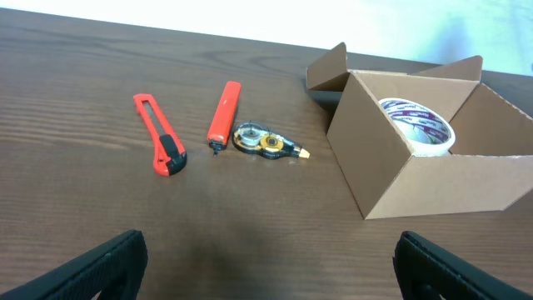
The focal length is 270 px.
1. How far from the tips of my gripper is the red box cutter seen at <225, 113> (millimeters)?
About 241 mm.
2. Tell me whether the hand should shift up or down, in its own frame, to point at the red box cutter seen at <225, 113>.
Down.
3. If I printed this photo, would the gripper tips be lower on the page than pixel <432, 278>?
No.
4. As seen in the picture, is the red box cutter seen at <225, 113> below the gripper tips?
No.
